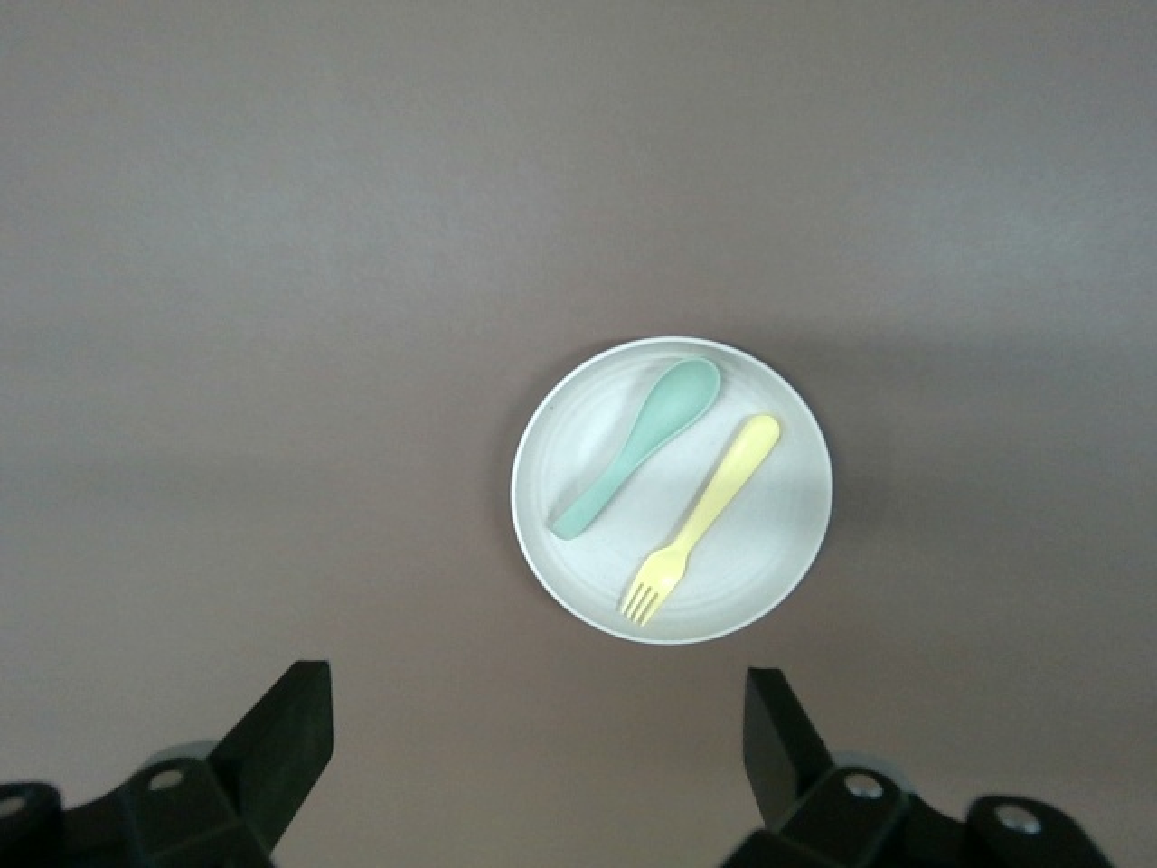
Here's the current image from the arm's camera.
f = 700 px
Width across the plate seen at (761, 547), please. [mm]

I'd put it at 201 mm.

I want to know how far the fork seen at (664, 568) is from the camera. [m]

It's about 0.463 m away.

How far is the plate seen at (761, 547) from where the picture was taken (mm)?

I'd estimate 461 mm.

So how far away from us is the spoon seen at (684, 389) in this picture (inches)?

It's about 16.8 in away.

